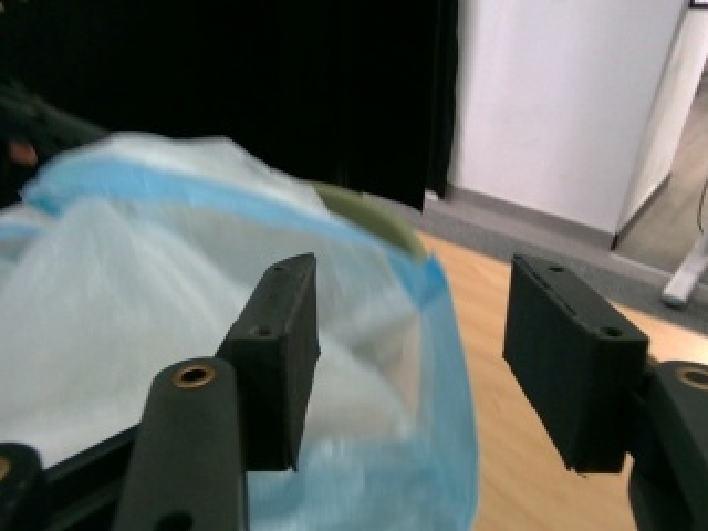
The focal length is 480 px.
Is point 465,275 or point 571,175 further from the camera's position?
point 571,175

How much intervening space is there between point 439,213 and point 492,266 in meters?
1.581

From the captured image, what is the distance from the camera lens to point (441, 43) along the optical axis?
149.1cm

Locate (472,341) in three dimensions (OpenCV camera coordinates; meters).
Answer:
(0.119, 0.076, 0.478)

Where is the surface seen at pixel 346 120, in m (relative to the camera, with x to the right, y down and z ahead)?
(-0.026, -0.519, 1.726)

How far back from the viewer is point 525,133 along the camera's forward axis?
1790 mm

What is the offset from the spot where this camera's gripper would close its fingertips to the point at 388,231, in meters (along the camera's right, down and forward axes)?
(0.008, -0.027, 0.171)

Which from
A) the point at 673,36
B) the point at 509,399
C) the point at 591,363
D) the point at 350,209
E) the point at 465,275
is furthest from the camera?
the point at 673,36

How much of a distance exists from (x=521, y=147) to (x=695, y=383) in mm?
1918

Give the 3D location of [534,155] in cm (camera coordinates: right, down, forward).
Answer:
(68.7, -41.7, 180.5)

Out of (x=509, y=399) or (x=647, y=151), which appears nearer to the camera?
(x=509, y=399)

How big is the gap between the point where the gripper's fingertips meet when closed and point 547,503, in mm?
302

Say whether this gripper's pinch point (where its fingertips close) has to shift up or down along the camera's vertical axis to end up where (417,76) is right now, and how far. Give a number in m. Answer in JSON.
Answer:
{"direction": "up", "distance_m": 0.604}

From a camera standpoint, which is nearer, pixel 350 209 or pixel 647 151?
pixel 350 209

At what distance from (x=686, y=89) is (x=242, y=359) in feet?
7.422

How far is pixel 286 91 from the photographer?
1.509 meters

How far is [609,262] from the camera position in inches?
67.66

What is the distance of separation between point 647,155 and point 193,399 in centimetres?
201.1

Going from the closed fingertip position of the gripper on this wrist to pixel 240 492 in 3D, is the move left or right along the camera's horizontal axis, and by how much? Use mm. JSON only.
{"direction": "left", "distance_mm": 25}

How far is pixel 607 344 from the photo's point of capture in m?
0.067

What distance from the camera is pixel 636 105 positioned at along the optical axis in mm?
1541

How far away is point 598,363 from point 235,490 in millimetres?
52

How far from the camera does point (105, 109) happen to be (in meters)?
1.152

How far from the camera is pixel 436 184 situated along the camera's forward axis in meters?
2.113

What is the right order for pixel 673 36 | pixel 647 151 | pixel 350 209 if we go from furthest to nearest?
pixel 647 151 → pixel 673 36 → pixel 350 209

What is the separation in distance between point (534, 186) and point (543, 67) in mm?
438

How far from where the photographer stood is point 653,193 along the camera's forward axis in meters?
2.043
